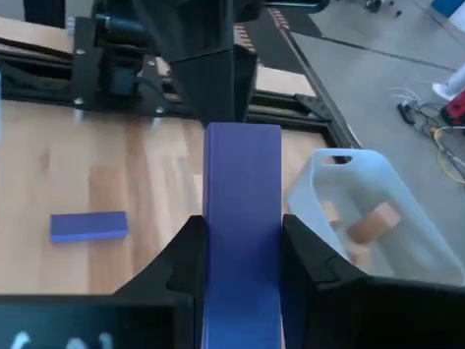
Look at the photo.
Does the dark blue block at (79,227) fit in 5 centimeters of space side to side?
Yes.
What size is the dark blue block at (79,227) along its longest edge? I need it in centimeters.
7 centimeters.
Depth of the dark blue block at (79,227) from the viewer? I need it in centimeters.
32 centimeters.
